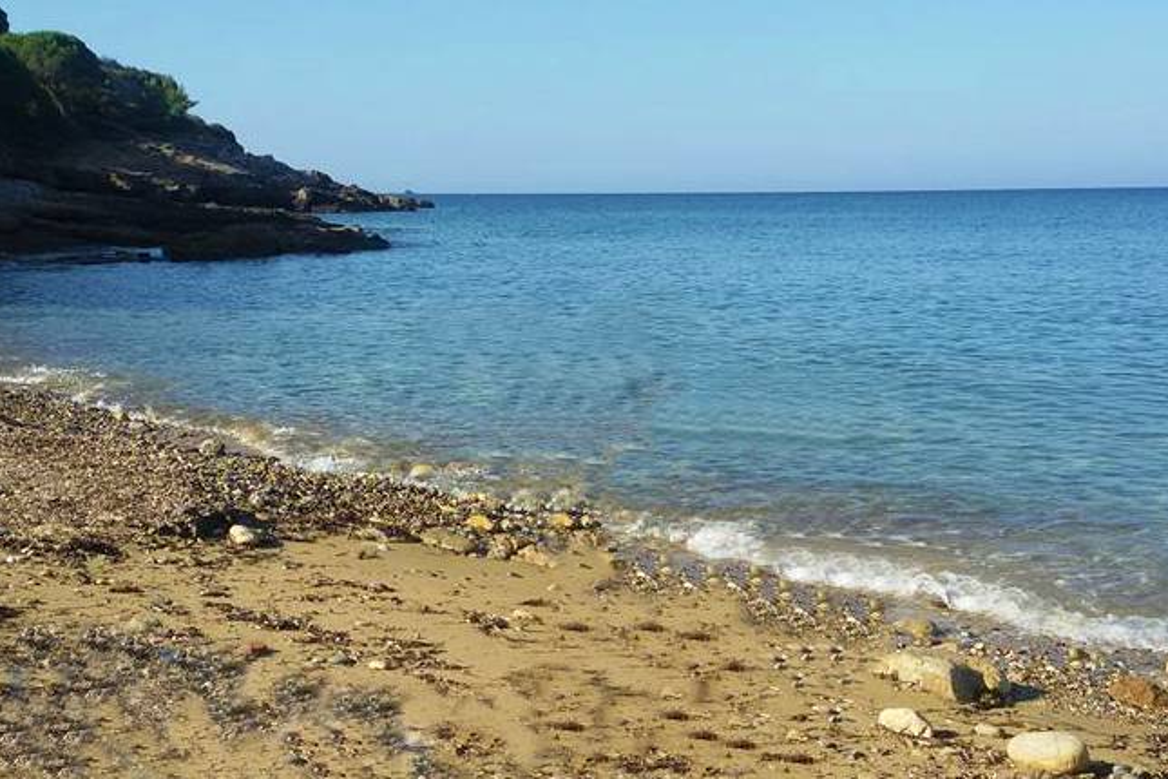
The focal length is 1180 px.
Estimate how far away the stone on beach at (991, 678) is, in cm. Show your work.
Edges: (980, 657), (1003, 700)
True size ≈ 31.6 cm
Size in pixels = √((1003 - 980)² + (700 - 657)²) = 49 px
Distance = focal length × true size / size in pixels = 1180 × 31.6 / 49 = 761.0 cm
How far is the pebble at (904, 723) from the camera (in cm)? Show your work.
Edges: (876, 717), (933, 731)
True size ≈ 33.9 cm
Size in pixels = √((933 - 876)² + (731 - 717)²) = 59 px
Distance = focal length × true size / size in pixels = 1180 × 33.9 / 59 = 678.0 cm
